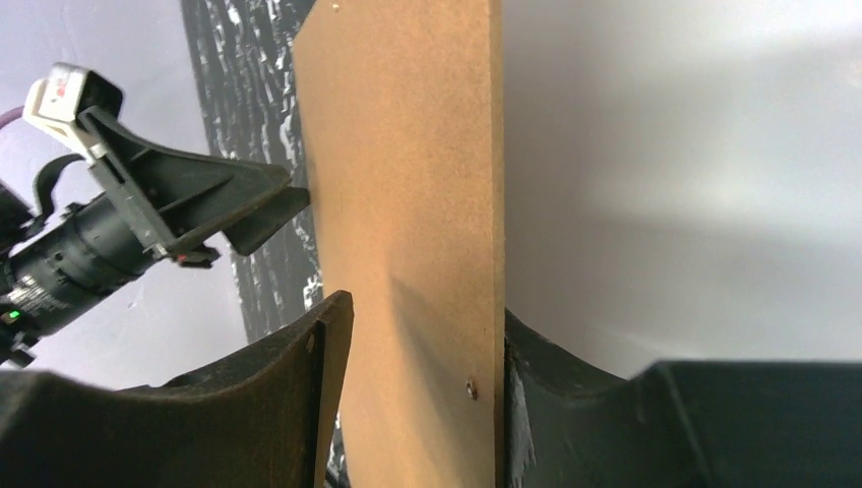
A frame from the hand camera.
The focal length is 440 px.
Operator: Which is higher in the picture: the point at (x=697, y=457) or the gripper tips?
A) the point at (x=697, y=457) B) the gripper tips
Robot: B
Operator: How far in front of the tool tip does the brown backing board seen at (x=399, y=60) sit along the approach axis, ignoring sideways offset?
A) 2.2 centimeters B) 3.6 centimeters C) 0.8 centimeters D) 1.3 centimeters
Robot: B
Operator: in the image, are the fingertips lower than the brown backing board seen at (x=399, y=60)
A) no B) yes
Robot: B
